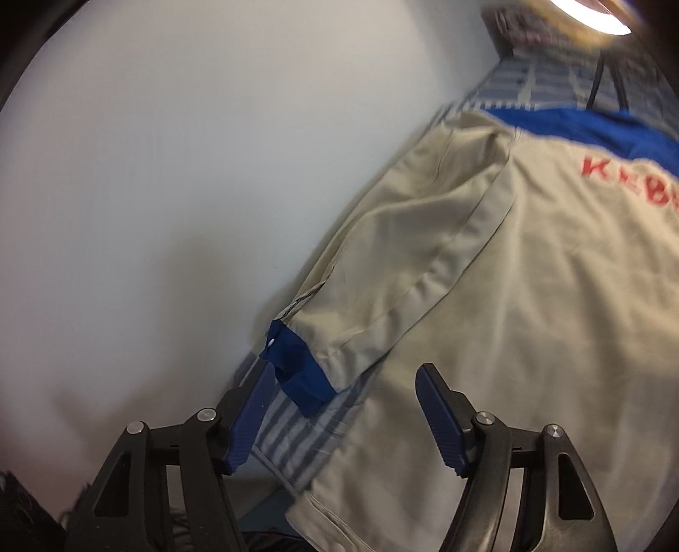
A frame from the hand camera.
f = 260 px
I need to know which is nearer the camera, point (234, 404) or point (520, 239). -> Point (234, 404)
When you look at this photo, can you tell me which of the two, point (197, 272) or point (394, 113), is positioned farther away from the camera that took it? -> Point (394, 113)
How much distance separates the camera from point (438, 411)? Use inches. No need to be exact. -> 3 in
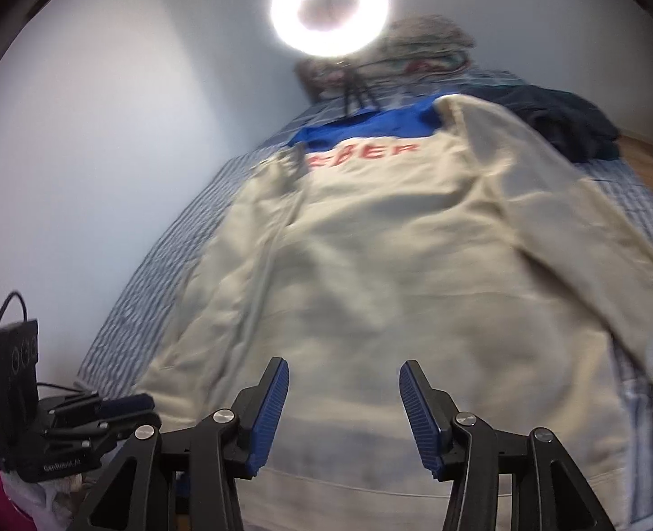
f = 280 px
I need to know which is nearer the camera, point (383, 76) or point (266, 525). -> Point (266, 525)
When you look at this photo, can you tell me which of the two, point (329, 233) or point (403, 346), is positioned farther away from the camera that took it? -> Point (329, 233)
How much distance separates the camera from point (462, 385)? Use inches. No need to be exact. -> 6 in
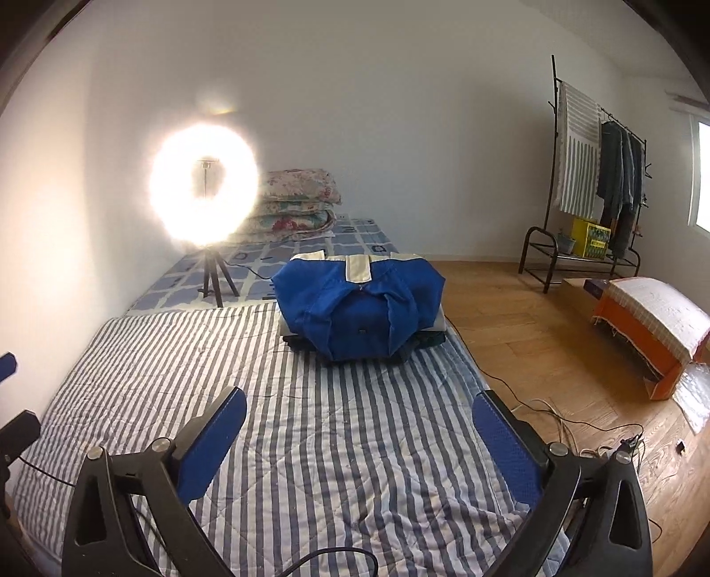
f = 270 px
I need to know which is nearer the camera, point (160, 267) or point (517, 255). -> Point (160, 267)
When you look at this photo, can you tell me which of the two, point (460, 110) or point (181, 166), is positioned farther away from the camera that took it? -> Point (460, 110)
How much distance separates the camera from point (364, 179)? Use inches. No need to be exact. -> 66 in
